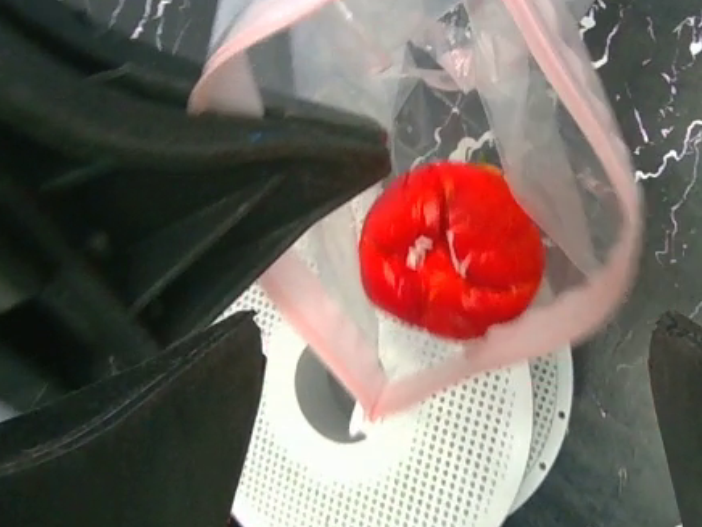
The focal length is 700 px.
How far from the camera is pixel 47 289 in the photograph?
14.0 centimetres

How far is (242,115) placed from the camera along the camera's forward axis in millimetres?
161

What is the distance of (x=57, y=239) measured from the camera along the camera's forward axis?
0.134 metres

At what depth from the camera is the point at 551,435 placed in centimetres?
35.3

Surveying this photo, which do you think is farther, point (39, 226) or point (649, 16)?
point (649, 16)

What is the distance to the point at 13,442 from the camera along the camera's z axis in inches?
3.37

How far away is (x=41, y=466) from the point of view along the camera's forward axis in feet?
0.255

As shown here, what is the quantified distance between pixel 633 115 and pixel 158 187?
9.94 inches

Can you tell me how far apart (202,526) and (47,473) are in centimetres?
4.8

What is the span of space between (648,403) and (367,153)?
22.4 centimetres

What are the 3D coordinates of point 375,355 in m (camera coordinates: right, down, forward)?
(0.009, 0.030, 0.230)

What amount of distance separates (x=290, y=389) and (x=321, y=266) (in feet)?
0.521

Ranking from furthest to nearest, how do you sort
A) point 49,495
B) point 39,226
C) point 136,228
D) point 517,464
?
point 517,464
point 136,228
point 39,226
point 49,495

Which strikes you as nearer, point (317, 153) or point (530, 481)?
point (317, 153)

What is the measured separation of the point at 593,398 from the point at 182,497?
0.906 ft

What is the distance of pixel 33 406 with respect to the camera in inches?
5.97

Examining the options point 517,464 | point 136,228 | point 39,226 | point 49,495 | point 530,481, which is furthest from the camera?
point 530,481

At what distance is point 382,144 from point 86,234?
0.253 feet

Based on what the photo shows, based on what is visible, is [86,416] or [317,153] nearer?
[86,416]

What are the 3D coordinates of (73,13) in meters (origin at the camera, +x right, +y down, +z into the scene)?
(-0.055, -0.050, 0.147)

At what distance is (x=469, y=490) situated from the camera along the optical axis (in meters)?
0.312

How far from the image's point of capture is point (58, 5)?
5.68 inches

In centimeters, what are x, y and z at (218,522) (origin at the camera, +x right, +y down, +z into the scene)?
(-2.2, 4.5, 12.7)
